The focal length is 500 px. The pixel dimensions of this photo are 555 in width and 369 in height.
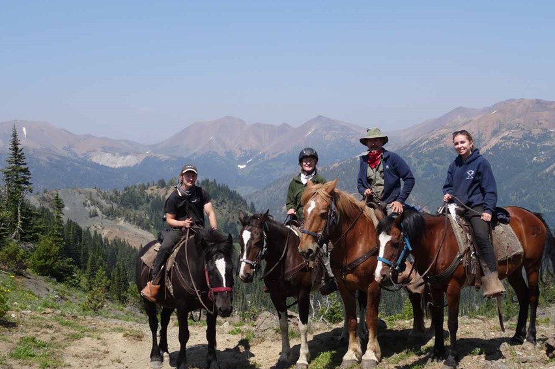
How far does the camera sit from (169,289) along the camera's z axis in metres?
11.9

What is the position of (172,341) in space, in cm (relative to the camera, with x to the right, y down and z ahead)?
(-336, 506, 1608)

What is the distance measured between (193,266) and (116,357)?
181 inches

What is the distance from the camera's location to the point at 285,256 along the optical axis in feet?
37.1

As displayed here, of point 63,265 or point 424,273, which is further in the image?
point 63,265

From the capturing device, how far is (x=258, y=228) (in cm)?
1050

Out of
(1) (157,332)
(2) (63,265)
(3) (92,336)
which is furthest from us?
(2) (63,265)

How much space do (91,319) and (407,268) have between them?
44.7 ft

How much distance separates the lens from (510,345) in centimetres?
1059

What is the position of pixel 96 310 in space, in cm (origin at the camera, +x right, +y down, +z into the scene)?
(-871, 605, 2407)

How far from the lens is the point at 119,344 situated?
49.6 feet

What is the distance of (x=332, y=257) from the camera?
1048cm

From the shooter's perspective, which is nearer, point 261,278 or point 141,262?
point 261,278

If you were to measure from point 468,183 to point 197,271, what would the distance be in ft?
20.3

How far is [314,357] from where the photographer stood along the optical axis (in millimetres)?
11908

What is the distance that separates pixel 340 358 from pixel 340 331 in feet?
7.61

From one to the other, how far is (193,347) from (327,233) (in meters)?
7.23

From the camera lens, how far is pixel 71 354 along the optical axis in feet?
45.3

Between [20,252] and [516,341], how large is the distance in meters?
29.8

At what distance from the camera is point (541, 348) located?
406 inches

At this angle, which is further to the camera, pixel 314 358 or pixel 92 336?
pixel 92 336

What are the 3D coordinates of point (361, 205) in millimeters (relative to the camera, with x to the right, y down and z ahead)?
(1780, 459, 10536)

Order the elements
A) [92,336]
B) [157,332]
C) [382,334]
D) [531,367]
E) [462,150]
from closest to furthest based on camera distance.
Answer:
[531,367], [462,150], [382,334], [92,336], [157,332]
